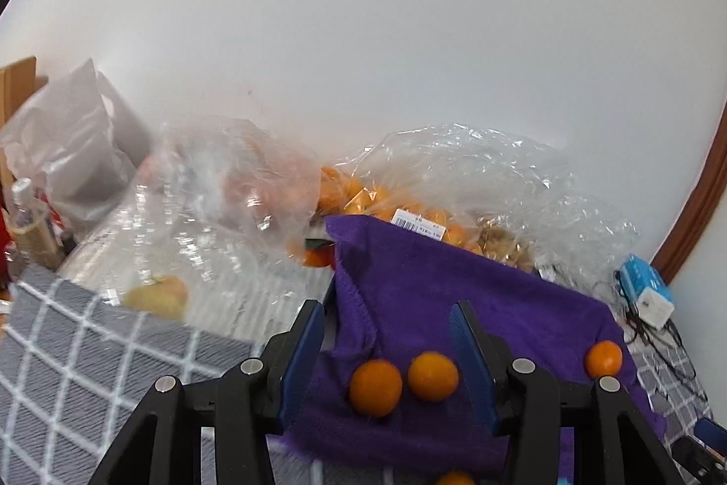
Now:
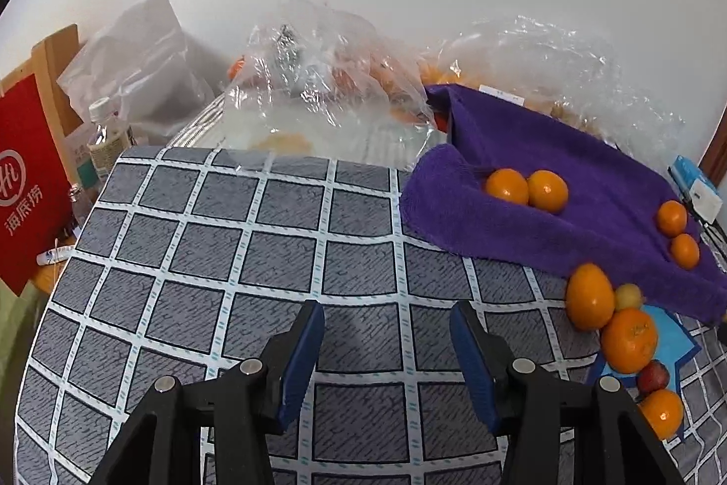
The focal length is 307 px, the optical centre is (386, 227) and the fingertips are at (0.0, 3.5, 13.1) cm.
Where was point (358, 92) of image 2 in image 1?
[254, 220]
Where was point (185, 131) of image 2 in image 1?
[84, 246]
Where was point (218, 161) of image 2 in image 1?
[96, 314]
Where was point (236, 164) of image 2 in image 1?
[109, 324]
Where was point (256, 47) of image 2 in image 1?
[159, 156]
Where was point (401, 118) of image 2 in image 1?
[296, 257]
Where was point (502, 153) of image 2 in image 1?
[398, 309]
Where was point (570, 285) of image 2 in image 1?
out of view
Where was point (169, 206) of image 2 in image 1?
[56, 354]
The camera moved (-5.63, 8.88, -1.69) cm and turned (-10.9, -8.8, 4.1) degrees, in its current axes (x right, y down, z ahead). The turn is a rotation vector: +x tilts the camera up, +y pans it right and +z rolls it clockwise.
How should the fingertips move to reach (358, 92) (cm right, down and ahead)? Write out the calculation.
In image 1: (254, 220)
Lens distortion: too large to triangulate
Depth ≈ 25.1 cm
Right of the camera ≈ -2.5 cm
Down from the camera ≈ -11.9 cm
Offset = (right, down, depth) − fingertips = (-2.5, -11.9, 25.1) − (0.0, 3.5, 13.1) = (-2.5, -15.4, 12.0) cm
If I closed now, would that point be between the fingertips? no
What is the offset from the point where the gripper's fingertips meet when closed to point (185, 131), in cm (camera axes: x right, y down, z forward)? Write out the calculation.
In image 1: (84, 246)
Lens distortion: too large to triangulate
Depth ≈ 23.3 cm
Right of the camera ≈ -19.0 cm
Down from the camera ≈ -9.0 cm
Offset = (right, down, depth) − fingertips = (-19.0, -9.0, 23.3) − (0.0, 3.5, 13.1) = (-19.0, -12.5, 10.2) cm
If I closed now, would that point be between the fingertips? no
